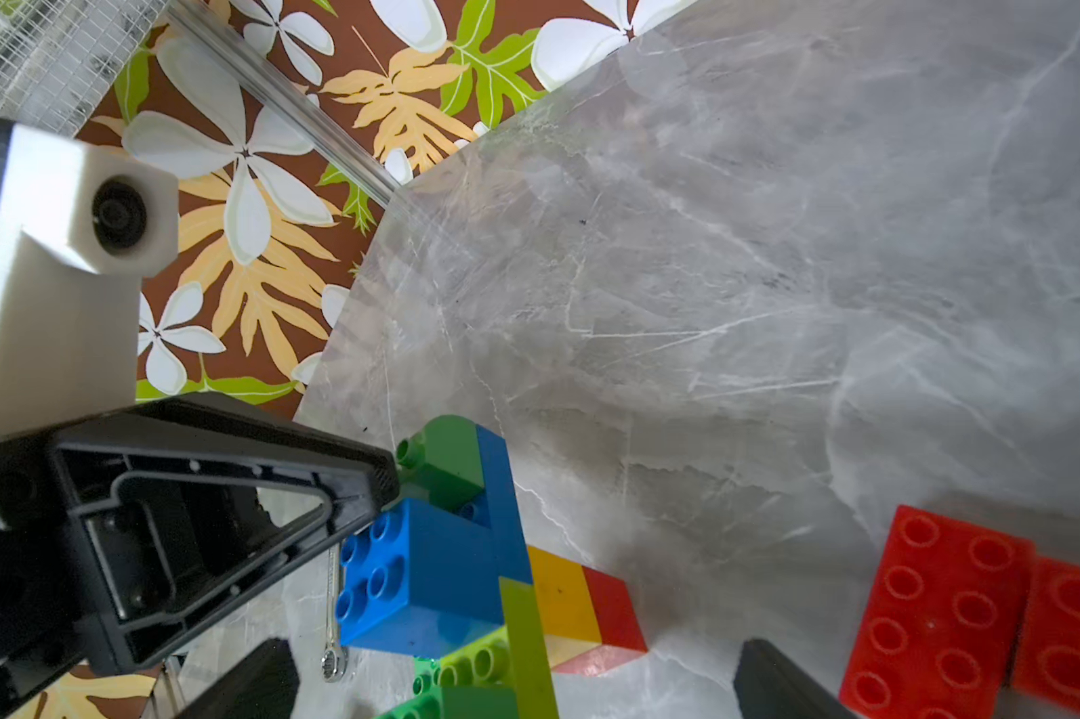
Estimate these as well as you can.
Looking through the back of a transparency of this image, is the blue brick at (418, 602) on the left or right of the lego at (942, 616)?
Right.

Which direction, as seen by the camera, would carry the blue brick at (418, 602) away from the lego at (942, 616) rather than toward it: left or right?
Left.

